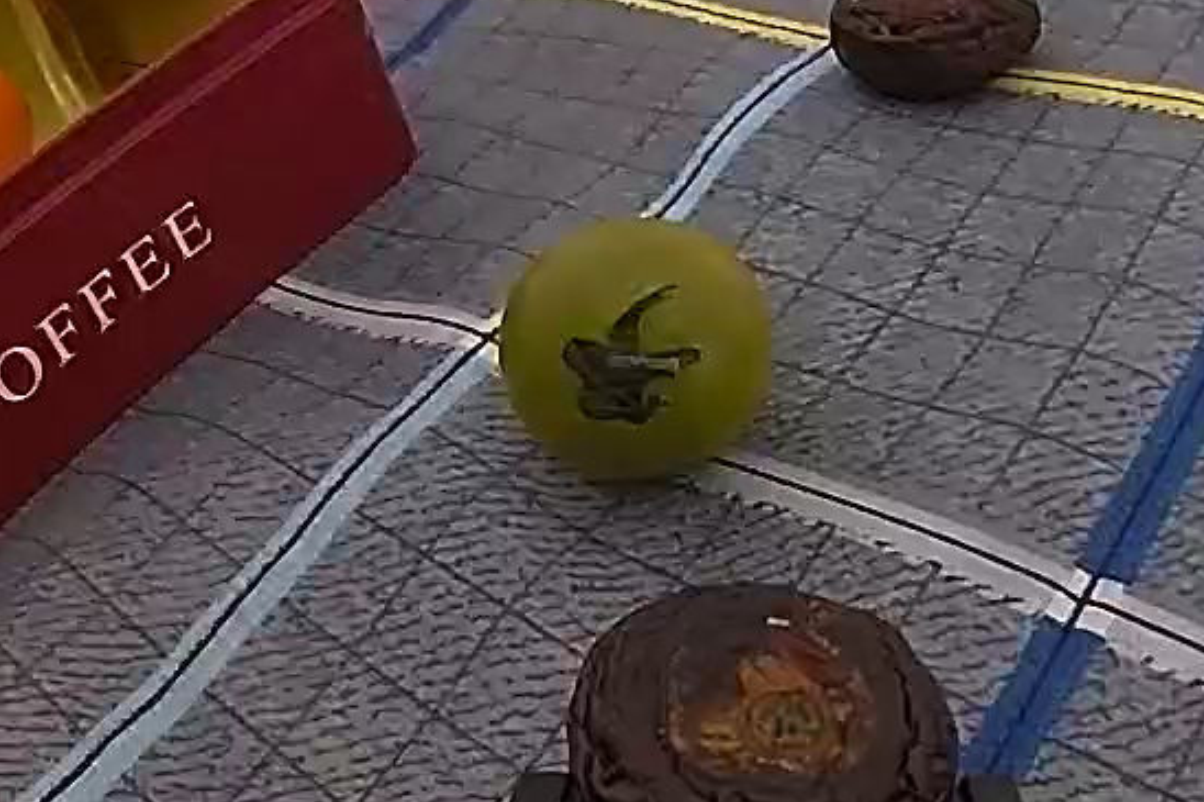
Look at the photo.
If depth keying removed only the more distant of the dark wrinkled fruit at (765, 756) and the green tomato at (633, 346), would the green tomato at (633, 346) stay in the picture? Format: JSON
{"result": "no"}
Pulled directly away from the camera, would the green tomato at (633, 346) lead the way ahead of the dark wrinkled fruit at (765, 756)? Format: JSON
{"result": "yes"}
